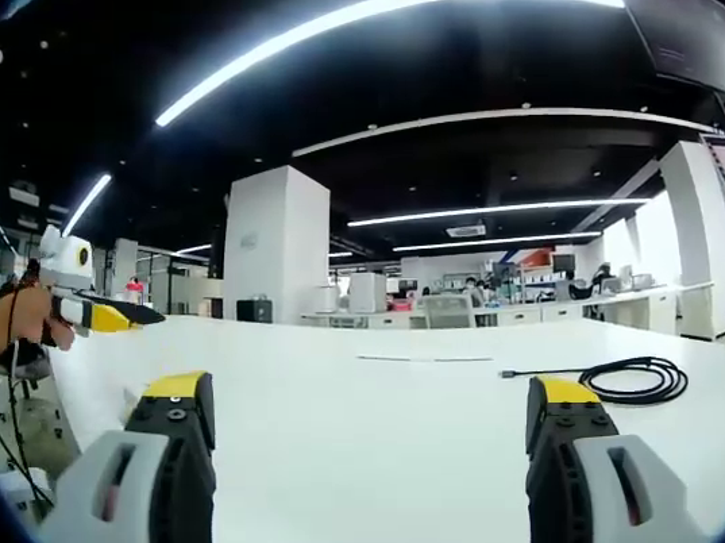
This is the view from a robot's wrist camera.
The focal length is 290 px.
**Estimate the camera's range to pixel [234, 119].
a: 1.7 feet
b: 2.9 feet
c: 8.7 feet
d: 5.0 feet**
c

**How far into the scene is pixel [459, 134], counting from the camera?
a: 10.0 feet
b: 15.1 feet
c: 6.7 feet
d: 4.4 feet**
a

**depth from camera for pixel [485, 239]
a: 6.3 feet
b: 17.9 feet
c: 3.8 feet
d: 10.6 feet**
b

**At what distance from the camera does pixel [423, 76] appear?
a: 12.2 feet
b: 4.2 feet
c: 7.2 feet
d: 2.5 feet**
c

**Say which is nearer to the lens: pixel [542, 76] or pixel [339, 197].
a: pixel [542, 76]
b: pixel [339, 197]**
a

**Pixel [485, 239] to pixel [542, 76], how far?
a: 43.8 feet
b: 12.7 feet
c: 29.0 feet
d: 19.2 feet**
b

**What's the straight distance from pixel [339, 197] over to pixel [459, 134]?
a: 5.1 feet
b: 7.9 feet**
b

**For this image, determine the depth of pixel [232, 238].
a: 7.6 feet
b: 11.8 feet**
b

